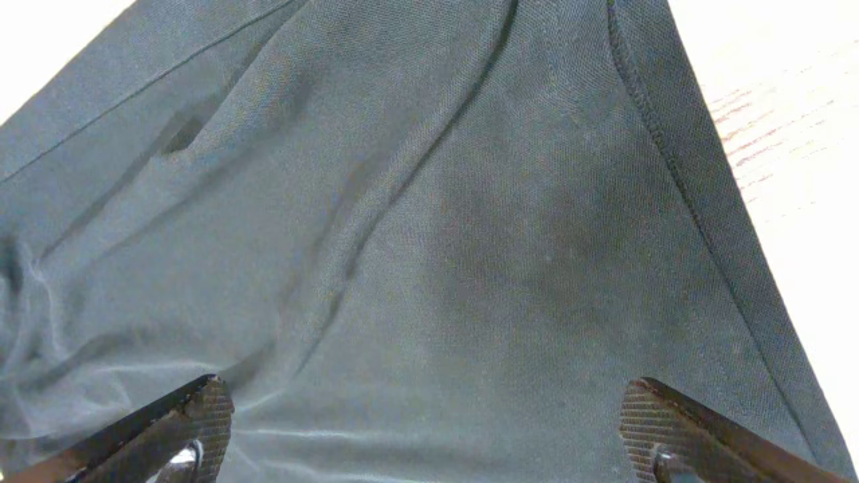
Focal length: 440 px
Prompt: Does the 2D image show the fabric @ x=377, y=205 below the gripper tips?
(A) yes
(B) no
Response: B

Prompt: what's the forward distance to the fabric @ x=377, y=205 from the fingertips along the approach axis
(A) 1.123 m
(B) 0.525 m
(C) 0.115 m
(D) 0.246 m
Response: C

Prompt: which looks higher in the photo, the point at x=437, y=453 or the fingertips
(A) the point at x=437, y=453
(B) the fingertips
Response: B

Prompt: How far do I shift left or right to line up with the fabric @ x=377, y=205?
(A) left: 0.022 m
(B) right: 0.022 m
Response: A

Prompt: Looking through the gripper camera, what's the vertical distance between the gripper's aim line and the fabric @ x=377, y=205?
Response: Up: 0.003 m

